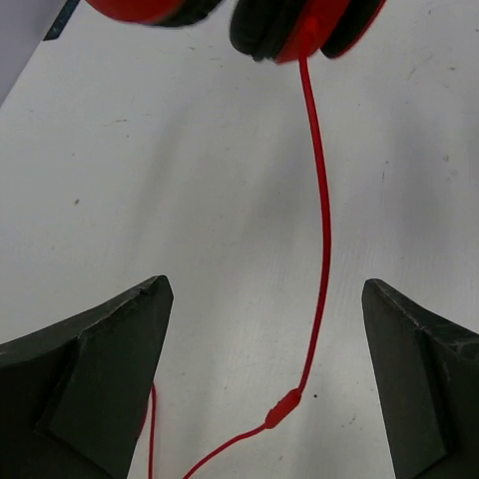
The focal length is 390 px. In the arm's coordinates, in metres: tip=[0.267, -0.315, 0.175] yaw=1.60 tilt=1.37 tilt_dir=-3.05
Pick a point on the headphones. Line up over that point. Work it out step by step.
Headphones: pixel (267, 27)
Spot straight below the gripper: (334, 361)
Offset right in the picture ≈ 0.012 m (measured in the arm's xy plane; from this camera angle, the point appears left of the landing spot)
Offset up in the picture ≈ 0.099 m
Picture right, in the arm's axes = (cos(yaw), sin(yaw)) = (cos(1.60), sin(1.60)) = (-0.029, 1.000)
Picture up, in the arm's axes = (-sin(yaw), cos(yaw)) = (-1.000, -0.029)
Move = offset right × picture right + offset up × picture up = 0.012 × (-0.029, 1.000) + 0.099 × (-1.000, -0.029) = (-0.099, 0.009) m
Goal = tip + move = (0.267, -0.315) + (-0.099, 0.009) = (0.168, -0.306) m
Length of the move = √((-0.099)² + 0.009²) = 0.099 m
Lined up before the move (within 0.02 m)? 0.099 ≥ 0.02, so no
